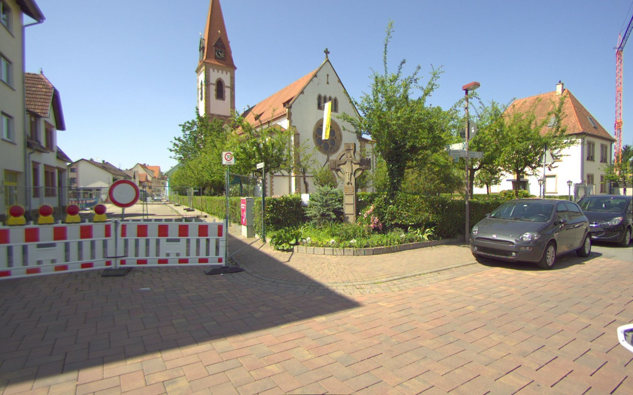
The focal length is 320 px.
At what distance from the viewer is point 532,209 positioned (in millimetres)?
9412

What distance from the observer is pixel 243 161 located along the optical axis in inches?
582

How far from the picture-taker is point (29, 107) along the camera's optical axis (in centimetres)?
2149

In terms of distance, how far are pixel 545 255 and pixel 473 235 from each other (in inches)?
56.7

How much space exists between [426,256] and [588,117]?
4426cm

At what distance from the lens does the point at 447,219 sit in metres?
9.94

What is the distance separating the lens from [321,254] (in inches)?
324

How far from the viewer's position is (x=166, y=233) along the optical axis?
271 inches

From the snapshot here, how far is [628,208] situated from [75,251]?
17.0 meters

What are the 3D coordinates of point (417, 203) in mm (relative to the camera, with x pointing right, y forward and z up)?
(2975, 9827, -99)

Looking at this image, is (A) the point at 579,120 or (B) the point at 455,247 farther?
(A) the point at 579,120

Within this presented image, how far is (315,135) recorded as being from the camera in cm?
4395

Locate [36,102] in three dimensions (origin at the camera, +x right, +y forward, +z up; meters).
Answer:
(-19.00, 21.84, 6.30)

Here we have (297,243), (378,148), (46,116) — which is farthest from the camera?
(46,116)

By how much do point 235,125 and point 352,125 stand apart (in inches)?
285

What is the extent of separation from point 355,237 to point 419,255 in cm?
182

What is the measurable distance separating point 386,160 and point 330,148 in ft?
116

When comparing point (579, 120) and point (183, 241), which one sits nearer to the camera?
point (183, 241)

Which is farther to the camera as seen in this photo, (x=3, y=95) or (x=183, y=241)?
(x=3, y=95)

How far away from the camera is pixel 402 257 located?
25.4ft

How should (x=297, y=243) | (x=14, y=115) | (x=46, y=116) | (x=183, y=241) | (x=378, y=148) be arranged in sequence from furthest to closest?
1. (x=46, y=116)
2. (x=14, y=115)
3. (x=183, y=241)
4. (x=378, y=148)
5. (x=297, y=243)

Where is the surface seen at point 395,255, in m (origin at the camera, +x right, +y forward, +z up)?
(1.89, 7.99, -1.32)

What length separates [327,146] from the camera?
45.2 metres
